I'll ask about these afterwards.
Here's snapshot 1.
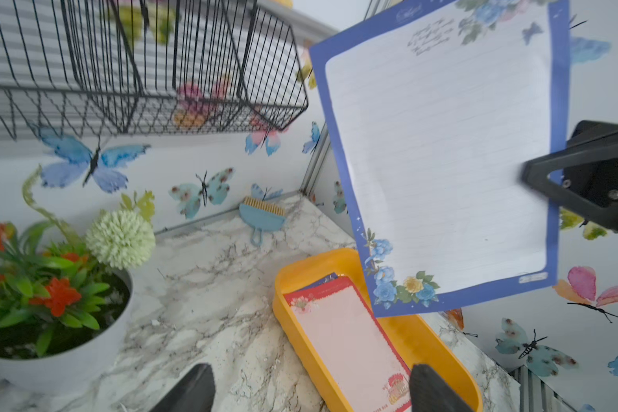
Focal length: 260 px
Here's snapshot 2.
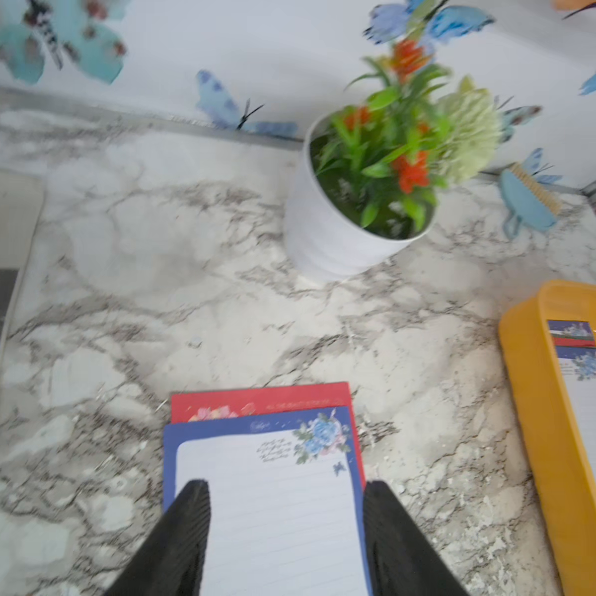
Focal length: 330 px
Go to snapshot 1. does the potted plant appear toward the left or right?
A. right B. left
B

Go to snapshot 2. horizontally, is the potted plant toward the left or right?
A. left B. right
B

